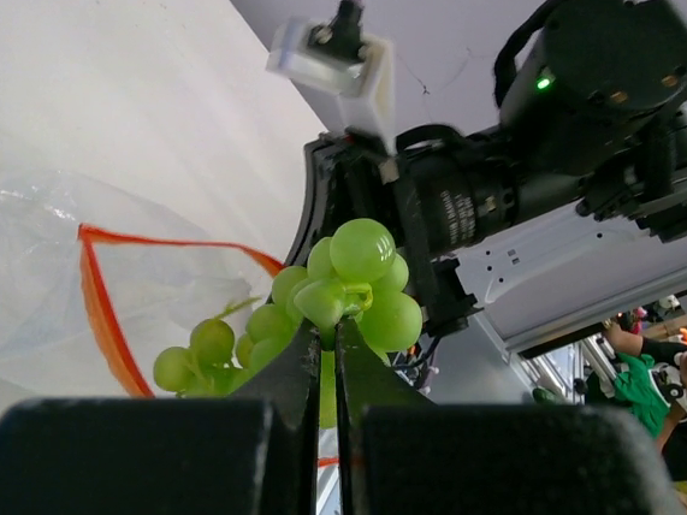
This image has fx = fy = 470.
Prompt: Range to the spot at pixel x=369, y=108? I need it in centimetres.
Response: Approx. 20.9cm

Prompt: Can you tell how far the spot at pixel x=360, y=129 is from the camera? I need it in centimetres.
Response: Approx. 22.3cm

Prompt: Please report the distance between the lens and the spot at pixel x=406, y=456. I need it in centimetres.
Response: Approx. 3.2cm

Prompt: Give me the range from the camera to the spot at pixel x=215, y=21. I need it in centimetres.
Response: Approx. 73.0cm

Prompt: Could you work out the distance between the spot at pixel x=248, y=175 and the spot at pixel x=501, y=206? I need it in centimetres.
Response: Approx. 43.5cm

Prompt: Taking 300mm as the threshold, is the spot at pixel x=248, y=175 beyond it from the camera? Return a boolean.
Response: True

